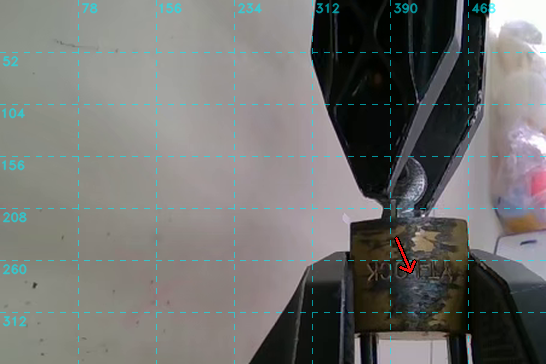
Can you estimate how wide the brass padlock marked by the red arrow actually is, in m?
0.02 metres.

